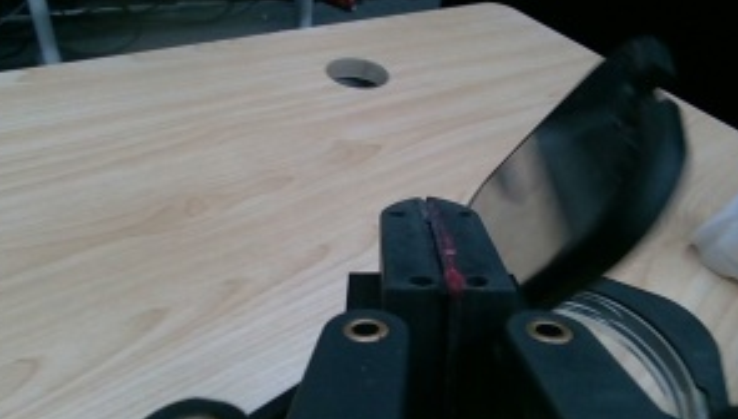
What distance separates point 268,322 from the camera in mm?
236

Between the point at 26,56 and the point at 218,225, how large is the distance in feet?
5.082

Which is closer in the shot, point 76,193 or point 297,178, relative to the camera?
point 76,193

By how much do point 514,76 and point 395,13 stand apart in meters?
1.768

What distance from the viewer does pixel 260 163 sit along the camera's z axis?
0.319m

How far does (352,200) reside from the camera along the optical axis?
12.04 inches

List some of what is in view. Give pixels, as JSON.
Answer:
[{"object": "lid", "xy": [592, 165]}]

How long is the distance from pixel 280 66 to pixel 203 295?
22.4 cm

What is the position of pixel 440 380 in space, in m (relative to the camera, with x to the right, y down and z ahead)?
(0.011, 0.026, 0.083)

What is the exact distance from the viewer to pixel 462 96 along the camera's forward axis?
0.418m

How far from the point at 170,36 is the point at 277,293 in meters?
1.543

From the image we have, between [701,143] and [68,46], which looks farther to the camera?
[68,46]

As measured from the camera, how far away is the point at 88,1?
59.81 inches

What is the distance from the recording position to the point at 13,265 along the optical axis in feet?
0.784

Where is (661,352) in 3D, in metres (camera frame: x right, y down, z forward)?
(0.083, 0.041, 0.152)

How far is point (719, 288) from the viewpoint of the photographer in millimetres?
297

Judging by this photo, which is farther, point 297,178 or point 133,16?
point 133,16

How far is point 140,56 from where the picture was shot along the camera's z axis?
39.1cm
